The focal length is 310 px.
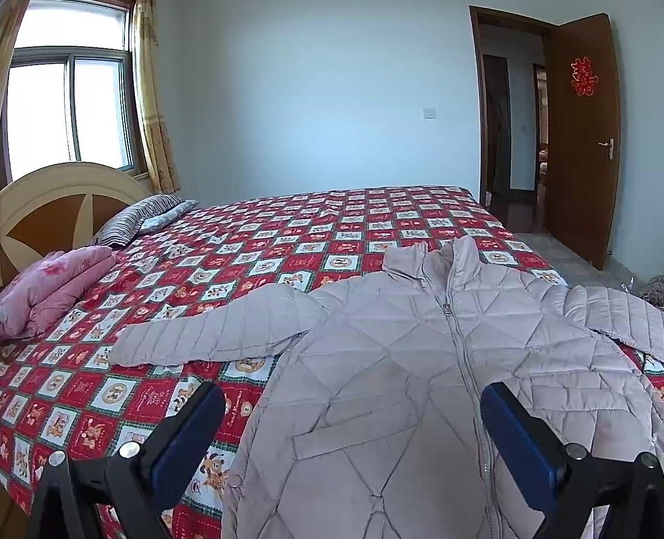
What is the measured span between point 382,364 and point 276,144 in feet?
7.452

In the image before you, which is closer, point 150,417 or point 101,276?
point 150,417

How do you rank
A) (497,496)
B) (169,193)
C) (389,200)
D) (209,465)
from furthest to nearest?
(169,193)
(389,200)
(209,465)
(497,496)

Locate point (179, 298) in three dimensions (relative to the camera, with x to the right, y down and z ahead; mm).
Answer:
(-375, 63, 685)

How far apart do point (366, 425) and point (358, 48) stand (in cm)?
247.8

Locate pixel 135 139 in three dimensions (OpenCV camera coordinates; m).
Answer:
(-1.427, -0.964, 1.734)

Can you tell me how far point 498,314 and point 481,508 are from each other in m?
0.320

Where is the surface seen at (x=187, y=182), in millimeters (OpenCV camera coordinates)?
(-1200, -737, 2269)

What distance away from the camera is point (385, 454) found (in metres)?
0.251

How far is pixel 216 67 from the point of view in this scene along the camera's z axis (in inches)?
78.49

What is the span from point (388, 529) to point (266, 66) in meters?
2.648

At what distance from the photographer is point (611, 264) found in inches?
62.92

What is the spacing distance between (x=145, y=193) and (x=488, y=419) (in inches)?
87.35

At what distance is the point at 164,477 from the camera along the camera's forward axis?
0.190ft

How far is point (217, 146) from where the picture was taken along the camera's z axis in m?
2.295

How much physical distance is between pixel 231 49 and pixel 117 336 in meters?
2.413

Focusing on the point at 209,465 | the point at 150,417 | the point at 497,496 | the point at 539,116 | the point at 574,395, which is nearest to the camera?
the point at 497,496

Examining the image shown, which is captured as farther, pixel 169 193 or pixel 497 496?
pixel 169 193

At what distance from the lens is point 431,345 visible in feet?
1.294

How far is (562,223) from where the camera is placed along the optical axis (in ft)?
7.094

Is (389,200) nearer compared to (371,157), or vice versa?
(389,200)

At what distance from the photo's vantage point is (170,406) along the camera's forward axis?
364 millimetres

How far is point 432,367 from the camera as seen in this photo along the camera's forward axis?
0.348 metres
